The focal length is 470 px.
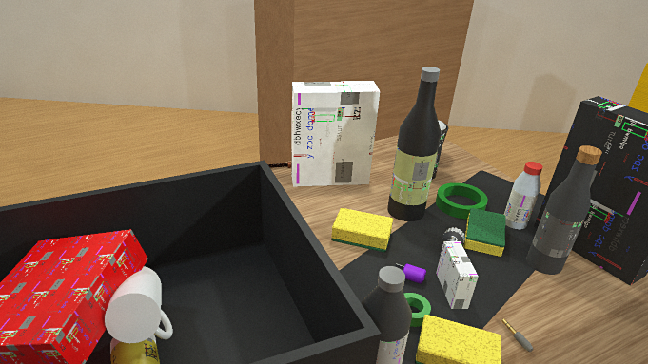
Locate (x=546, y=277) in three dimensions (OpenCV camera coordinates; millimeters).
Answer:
(386, 168, 836)

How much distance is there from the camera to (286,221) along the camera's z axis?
2.302 ft

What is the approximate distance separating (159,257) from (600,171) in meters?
0.769

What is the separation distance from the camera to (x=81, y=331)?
0.515 meters

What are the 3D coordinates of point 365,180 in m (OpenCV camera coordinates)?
(0.093, -0.004, 1.063)

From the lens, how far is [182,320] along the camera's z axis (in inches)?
27.67

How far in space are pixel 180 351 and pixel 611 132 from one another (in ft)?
2.488

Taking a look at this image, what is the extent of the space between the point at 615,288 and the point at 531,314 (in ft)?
0.582

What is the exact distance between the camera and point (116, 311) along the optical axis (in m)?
0.551

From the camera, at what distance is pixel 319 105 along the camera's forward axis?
95.2 centimetres

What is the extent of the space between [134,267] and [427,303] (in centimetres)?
44.6

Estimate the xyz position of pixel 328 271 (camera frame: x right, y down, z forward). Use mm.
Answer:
(5, 111, 574)

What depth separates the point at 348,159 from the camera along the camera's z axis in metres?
1.028

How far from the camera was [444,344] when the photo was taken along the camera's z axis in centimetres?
65.7

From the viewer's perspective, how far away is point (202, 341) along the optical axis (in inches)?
26.45

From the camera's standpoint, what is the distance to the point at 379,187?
3.483 ft
